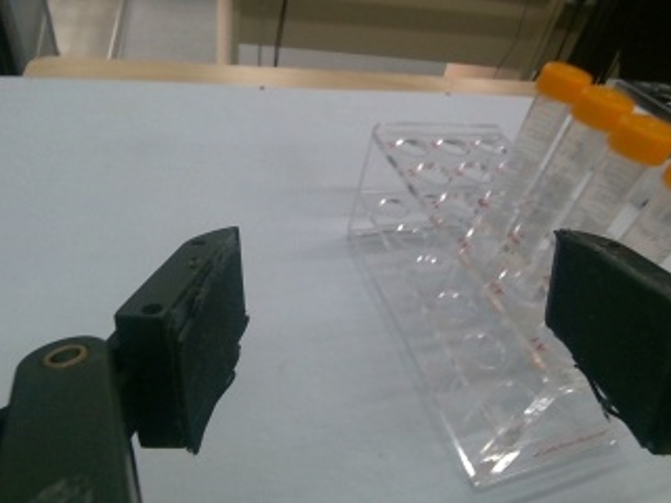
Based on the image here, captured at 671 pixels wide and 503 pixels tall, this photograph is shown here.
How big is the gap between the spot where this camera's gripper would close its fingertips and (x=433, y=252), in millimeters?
169

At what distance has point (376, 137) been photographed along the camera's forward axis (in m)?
0.227

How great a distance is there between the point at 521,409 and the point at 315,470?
0.313ft

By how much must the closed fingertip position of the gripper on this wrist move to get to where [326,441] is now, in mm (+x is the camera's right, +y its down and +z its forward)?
(-17, 72, 66)

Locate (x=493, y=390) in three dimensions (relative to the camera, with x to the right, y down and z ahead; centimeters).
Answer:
(7.3, 6.4, 20.5)

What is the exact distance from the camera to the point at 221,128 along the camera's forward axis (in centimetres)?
34.8

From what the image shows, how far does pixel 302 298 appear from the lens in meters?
0.232

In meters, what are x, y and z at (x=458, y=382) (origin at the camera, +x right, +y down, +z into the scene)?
(0.056, 0.060, 0.207)

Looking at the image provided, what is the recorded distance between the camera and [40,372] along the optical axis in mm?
60

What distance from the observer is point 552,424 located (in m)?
0.196

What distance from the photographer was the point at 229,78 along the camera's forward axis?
46.7 cm

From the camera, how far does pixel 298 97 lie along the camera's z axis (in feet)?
1.354

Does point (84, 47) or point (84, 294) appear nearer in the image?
point (84, 294)

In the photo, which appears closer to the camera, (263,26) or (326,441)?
(326,441)

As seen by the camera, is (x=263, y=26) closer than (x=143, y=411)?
No

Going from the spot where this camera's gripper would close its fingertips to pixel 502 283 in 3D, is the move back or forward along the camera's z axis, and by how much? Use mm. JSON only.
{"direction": "forward", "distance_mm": 49}

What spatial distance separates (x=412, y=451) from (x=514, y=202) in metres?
0.117

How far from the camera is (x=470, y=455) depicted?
18.2 cm

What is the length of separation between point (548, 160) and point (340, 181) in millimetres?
151

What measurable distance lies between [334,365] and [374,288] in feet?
0.184

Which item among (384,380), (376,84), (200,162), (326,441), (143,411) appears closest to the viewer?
(143,411)

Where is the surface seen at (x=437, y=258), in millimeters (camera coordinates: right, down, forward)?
(61, 4, 270)

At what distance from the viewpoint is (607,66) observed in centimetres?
142.0

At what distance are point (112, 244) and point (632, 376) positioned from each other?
0.769 ft

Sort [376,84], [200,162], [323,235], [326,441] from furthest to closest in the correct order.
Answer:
[376,84] → [200,162] → [323,235] → [326,441]

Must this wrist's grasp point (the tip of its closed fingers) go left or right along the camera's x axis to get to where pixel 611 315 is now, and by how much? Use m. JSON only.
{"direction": "right", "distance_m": 0.037}

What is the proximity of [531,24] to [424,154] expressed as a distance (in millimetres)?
1767
